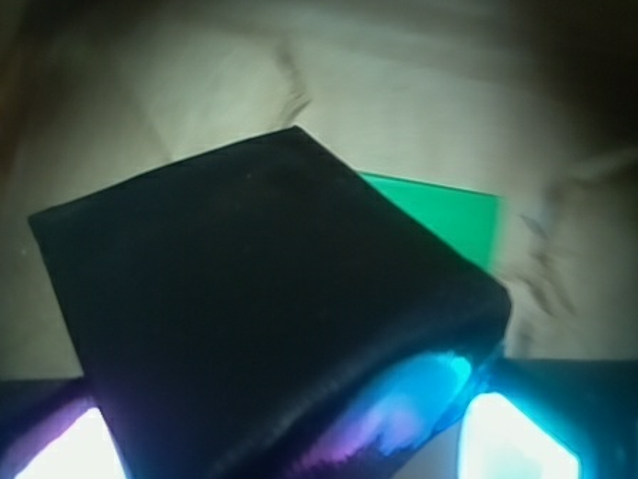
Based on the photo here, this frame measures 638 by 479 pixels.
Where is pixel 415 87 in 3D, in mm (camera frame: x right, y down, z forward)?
(34, -54, 170)

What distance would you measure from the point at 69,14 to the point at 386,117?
12.2 cm

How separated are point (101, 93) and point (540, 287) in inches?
6.64

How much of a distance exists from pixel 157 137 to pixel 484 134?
0.380 feet

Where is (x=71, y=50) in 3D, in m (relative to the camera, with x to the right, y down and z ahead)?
(-0.089, -0.069, 0.160)

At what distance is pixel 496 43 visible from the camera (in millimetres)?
170

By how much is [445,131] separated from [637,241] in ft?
0.257

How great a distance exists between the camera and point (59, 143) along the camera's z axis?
15.7 centimetres

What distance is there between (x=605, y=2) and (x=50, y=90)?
0.187 m

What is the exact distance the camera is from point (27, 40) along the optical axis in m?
0.157

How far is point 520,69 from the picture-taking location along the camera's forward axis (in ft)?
0.563

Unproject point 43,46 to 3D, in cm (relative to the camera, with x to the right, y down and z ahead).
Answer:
(-9.9, -7.1, 15.8)

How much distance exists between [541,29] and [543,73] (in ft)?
0.050

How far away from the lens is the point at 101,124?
0.159 meters

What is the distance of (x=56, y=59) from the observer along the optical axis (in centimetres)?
15.9

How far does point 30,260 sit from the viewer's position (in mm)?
153

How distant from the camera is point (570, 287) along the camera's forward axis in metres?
0.167

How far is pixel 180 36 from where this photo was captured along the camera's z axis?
0.165 metres
